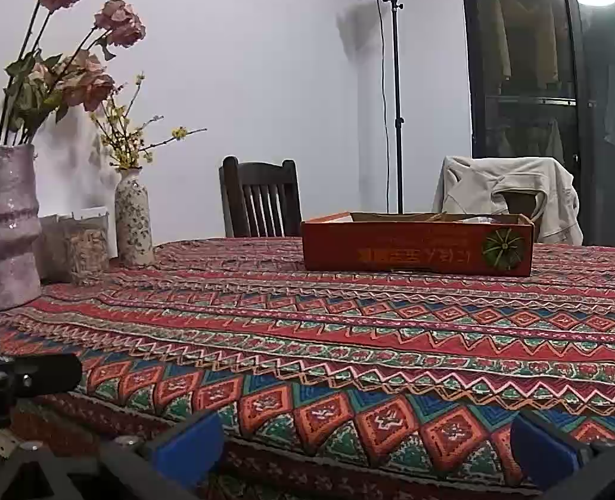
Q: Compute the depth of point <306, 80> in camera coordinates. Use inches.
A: ~69.8 in
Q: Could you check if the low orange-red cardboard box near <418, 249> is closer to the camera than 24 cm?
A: no
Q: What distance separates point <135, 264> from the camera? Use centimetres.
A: ~82.6 cm
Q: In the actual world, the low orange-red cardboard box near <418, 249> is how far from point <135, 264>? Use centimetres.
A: ~54.3 cm
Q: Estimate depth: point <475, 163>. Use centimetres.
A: ~151.1 cm
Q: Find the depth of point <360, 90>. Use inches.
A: ~89.7 in
